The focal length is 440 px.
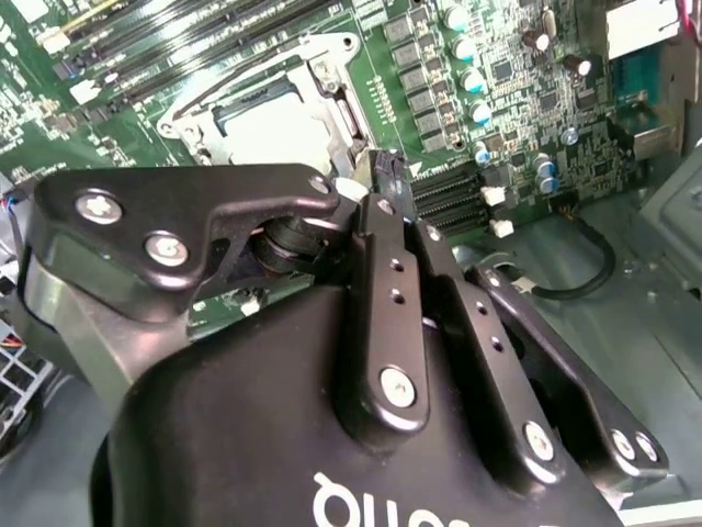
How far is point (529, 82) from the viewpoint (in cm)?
19.2

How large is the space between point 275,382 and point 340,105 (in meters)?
0.155

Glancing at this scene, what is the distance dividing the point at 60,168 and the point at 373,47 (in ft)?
0.553

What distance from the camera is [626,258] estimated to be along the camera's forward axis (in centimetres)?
18.9

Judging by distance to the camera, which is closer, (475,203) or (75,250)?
(75,250)

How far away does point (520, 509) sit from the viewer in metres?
0.069

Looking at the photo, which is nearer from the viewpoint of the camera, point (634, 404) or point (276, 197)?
point (276, 197)

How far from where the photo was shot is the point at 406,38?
0.594 ft

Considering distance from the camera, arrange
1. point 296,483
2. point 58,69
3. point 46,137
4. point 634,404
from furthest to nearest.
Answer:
point 46,137, point 58,69, point 634,404, point 296,483

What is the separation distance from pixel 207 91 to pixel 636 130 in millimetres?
187

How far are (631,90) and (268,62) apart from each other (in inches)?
6.23

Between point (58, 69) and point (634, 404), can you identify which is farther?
point (58, 69)

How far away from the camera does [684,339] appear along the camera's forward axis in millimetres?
153

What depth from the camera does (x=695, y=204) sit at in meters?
0.151

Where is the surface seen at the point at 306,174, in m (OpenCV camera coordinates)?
(-0.012, -0.024, 0.120)

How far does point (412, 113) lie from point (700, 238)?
12.1 centimetres

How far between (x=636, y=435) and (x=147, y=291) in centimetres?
10.4

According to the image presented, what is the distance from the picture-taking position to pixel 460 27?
17.3 cm

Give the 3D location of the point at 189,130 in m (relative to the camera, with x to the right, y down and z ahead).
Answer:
(-0.074, -0.061, 0.201)

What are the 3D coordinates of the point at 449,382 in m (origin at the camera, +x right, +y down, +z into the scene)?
(0.020, 0.024, 0.087)

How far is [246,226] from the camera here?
9.9 cm

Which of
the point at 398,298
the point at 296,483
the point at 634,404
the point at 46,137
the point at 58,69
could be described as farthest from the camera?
the point at 46,137

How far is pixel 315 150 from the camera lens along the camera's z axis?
205 millimetres
